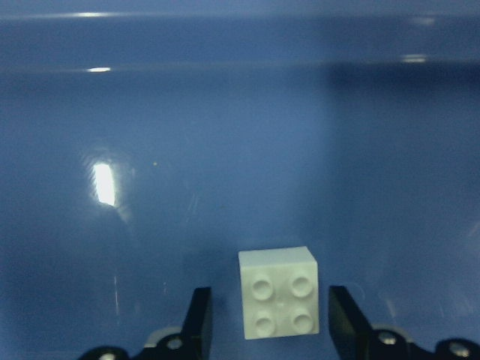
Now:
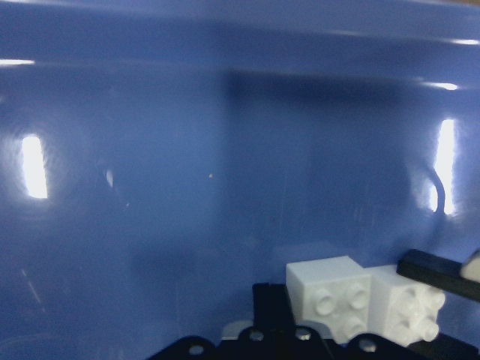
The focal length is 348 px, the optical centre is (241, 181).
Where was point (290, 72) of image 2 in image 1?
[226, 63]
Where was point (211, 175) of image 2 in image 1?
[155, 163]
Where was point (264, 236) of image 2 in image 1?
[214, 223]
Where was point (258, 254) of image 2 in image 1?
[209, 241]
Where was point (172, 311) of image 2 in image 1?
[129, 294]
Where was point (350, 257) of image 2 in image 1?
[308, 248]
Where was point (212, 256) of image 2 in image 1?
[164, 241]
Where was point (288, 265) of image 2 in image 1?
[239, 252]
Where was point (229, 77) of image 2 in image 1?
[167, 72]
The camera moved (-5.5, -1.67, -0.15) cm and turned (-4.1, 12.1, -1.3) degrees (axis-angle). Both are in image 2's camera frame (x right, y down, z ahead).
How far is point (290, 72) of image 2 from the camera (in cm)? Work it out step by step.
Same point in image 1: (226, 63)
Lens distortion: small
Without the rotation = (226, 63) rotated by (4.1, -12.1, 1.3) degrees = (152, 29)
Shift in x = 152 - 290 = -138 px
Pixels from centre = 152 - 241 = -89 px
Depth = (focal length * move right - pixels from centre * move ahead) / shift = (348 * (-5.5) - (-89) * (-0.15)) / (-138) = (-1914 - 13.35) / (-138) = -1927.35 / (-138) = 14.0 cm
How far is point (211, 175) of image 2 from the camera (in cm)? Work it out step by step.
Same point in image 1: (155, 163)
Lens distortion: small
Without the rotation = (155, 163) rotated by (4.1, -12.1, 1.3) degrees = (71, 132)
Shift in x = 71 - 211 = -140 px
Pixels from centre = 71 - 241 = -170 px
Depth = (focal length * move right - pixels from centre * move ahead) / shift = (348 * (-5.5) - (-170) * (-0.15)) / (-140) = (-1914 - 25.5) / (-140) = -1939.5 / (-140) = 13.9 cm
